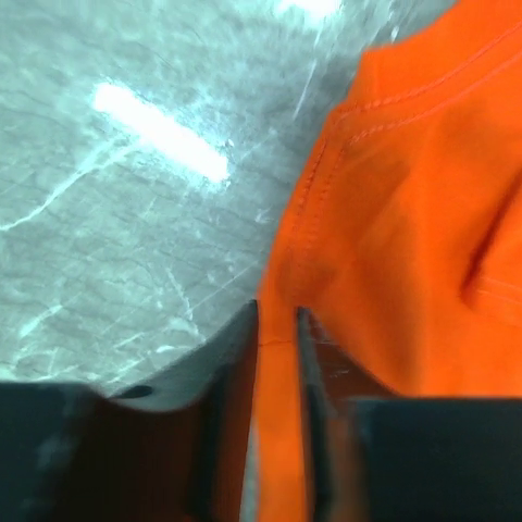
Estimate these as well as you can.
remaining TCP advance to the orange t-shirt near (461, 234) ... 36 millimetres
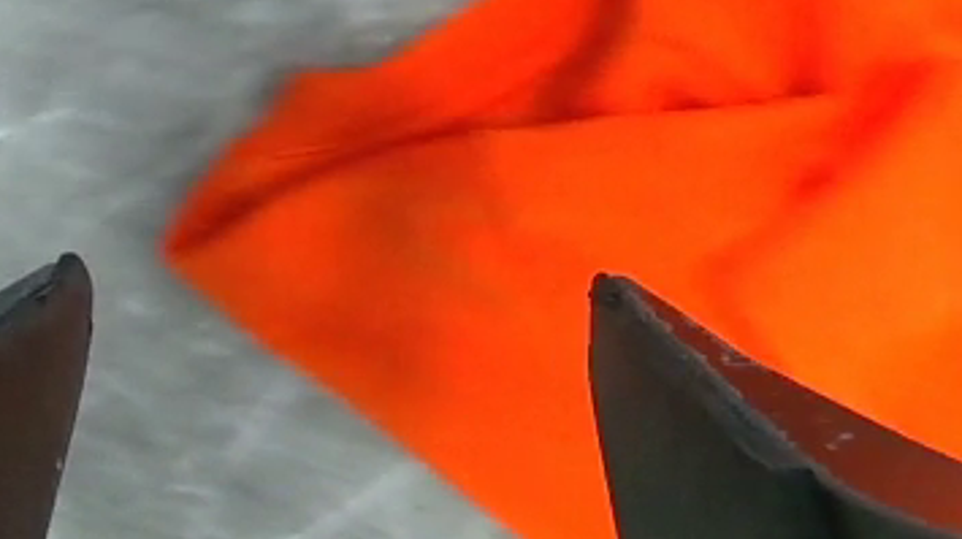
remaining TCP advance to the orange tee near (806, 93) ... 93 millimetres
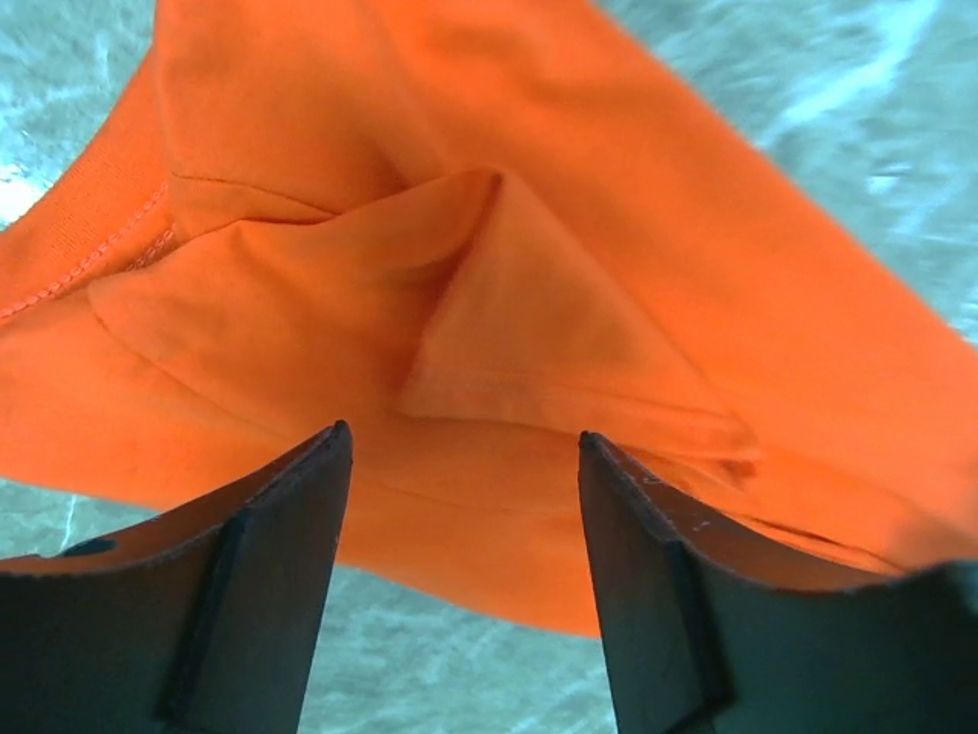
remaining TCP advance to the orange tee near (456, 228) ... 58 millimetres
